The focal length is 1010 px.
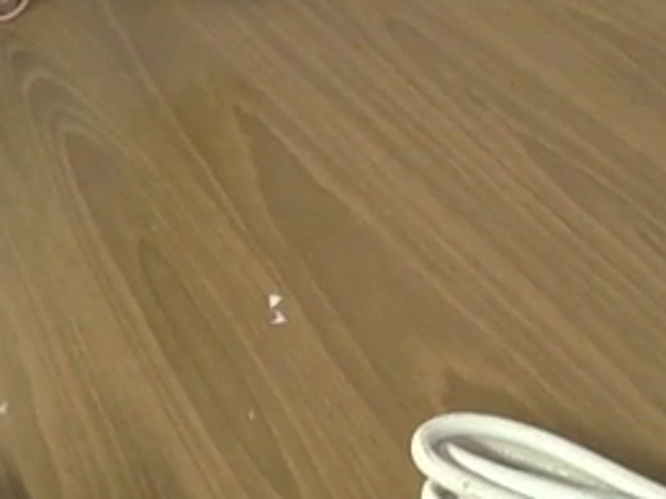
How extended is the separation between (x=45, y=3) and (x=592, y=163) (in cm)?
35.1

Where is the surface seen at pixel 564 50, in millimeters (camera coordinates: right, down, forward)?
(107, -92, 462)

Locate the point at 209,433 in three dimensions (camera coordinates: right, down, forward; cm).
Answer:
(-4.5, 6.7, 36.9)

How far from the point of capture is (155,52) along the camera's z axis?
0.54 metres

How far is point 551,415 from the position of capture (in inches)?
13.42

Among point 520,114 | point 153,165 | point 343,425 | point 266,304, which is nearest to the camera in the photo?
point 343,425

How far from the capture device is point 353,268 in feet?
1.33

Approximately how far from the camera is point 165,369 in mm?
393

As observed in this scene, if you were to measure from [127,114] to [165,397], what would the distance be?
179 mm

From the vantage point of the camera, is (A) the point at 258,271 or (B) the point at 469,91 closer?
(A) the point at 258,271

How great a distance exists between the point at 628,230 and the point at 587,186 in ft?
0.10

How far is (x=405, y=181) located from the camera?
1.410ft

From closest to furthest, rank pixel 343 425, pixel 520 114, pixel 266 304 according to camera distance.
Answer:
pixel 343 425, pixel 266 304, pixel 520 114

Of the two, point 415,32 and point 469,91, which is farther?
point 415,32

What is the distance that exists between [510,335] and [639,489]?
89 mm

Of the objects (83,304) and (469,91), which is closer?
(83,304)

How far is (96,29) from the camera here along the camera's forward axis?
1.853 feet

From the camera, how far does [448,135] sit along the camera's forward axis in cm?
44.3

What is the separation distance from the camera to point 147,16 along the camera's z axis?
22.17 inches

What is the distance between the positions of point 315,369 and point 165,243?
0.10m

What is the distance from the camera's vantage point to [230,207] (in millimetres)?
445

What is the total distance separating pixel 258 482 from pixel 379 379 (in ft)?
0.19

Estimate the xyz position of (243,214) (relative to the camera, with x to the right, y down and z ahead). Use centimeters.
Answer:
(-3.9, -1.5, 44.0)
